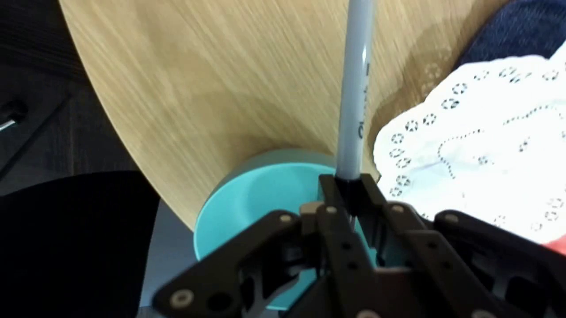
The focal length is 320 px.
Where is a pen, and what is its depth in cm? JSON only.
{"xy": [354, 97], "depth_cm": 14.6}
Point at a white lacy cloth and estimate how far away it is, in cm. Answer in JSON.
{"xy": [478, 149], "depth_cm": 28.2}
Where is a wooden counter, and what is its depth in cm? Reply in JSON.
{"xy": [199, 66], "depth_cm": 25.3}
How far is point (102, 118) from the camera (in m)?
1.078
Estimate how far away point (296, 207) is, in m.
0.305
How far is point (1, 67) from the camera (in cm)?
99.9
